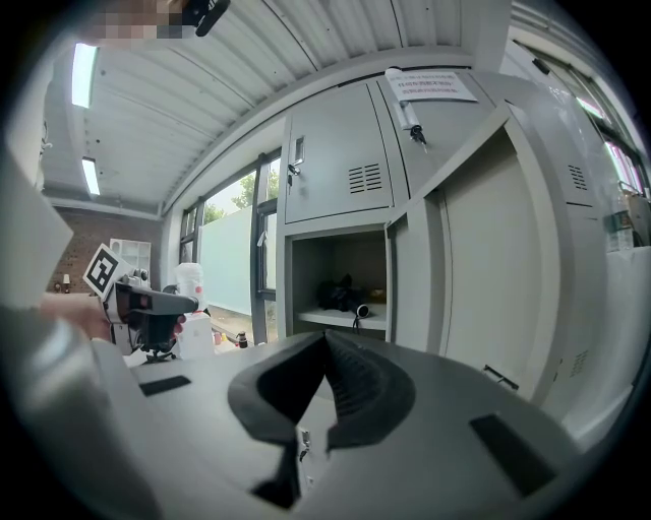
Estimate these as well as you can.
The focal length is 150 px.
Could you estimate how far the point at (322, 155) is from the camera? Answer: About 34 cm.
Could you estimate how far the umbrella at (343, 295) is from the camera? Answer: About 42 cm.
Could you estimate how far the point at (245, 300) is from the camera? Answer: About 151 cm.
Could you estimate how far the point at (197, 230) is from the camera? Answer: About 229 cm.
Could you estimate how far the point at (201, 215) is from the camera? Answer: About 234 cm.
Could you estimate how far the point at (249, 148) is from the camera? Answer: About 139 cm.
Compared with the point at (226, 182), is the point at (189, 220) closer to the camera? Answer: No.
